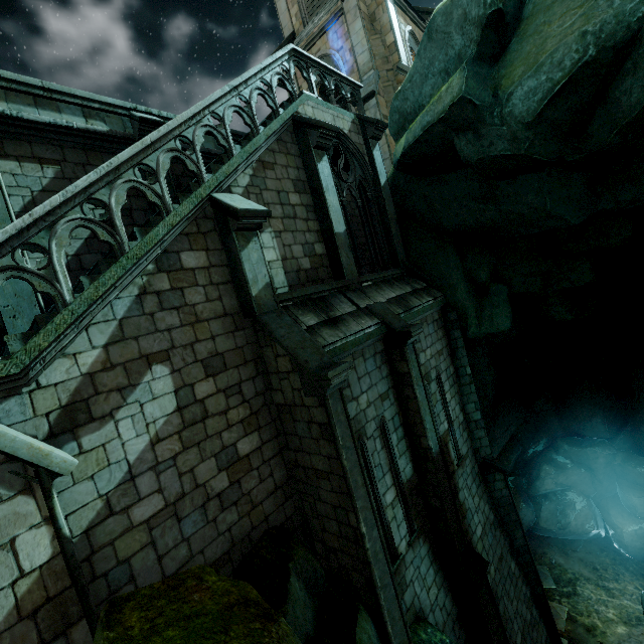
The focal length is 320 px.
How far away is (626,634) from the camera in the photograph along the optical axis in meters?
11.9

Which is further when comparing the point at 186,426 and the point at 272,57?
the point at 272,57

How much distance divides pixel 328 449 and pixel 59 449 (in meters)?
3.97

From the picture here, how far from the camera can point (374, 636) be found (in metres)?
5.48

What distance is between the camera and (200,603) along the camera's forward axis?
341 cm

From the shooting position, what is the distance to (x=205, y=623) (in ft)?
10.4

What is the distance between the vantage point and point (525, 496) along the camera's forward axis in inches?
676

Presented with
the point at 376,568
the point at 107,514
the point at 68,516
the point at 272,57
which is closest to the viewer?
the point at 68,516

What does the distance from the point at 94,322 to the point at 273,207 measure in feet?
14.9

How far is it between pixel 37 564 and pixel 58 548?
0.62ft

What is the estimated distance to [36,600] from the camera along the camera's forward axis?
338 cm

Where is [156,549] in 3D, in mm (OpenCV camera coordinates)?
(-2484, 3420, 4832)

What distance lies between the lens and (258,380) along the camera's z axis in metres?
6.58

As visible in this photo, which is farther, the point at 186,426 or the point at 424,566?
the point at 424,566

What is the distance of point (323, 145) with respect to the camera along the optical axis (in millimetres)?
8430

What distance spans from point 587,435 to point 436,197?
52.0ft

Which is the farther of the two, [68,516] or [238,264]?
[238,264]

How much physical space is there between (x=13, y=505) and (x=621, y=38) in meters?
9.87

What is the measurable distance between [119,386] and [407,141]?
863cm

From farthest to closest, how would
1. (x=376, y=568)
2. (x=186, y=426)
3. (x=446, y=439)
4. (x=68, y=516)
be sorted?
1. (x=446, y=439)
2. (x=376, y=568)
3. (x=186, y=426)
4. (x=68, y=516)

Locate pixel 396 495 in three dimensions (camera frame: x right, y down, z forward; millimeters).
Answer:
(1796, 4159, 7715)

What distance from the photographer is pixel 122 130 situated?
7.61 meters

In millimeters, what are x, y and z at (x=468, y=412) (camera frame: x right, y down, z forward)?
(5169, 3179, 11367)
